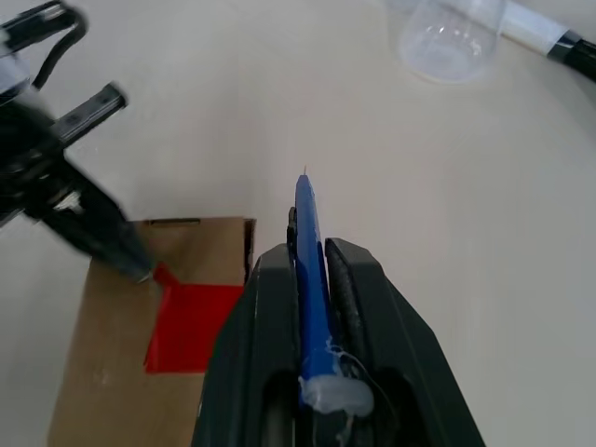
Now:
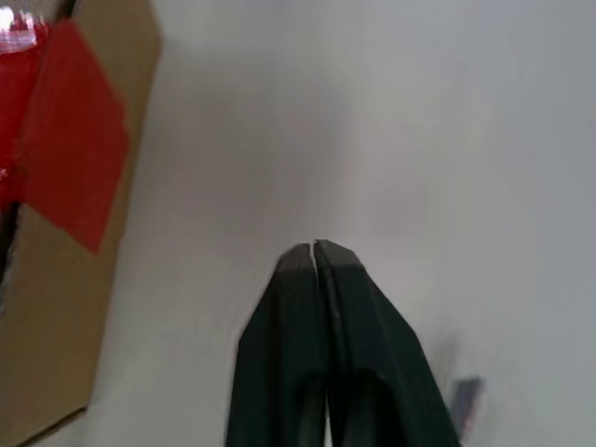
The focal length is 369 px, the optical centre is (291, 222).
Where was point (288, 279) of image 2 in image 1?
on the gripper
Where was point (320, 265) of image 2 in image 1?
on the gripper
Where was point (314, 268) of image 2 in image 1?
on the gripper
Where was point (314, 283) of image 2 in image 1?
on the gripper
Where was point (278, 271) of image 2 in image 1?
on the gripper
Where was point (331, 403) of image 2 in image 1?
on the gripper
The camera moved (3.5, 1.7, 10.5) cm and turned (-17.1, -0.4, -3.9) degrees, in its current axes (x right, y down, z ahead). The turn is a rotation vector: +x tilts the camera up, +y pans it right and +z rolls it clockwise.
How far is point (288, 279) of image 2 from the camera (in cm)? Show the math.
Match in image 1: it moves with the camera, so can't triangulate
Depth ≈ 7.2 cm
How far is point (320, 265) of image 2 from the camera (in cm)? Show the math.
Match in image 1: it moves with the camera, so can't triangulate
Depth ≈ 7.4 cm
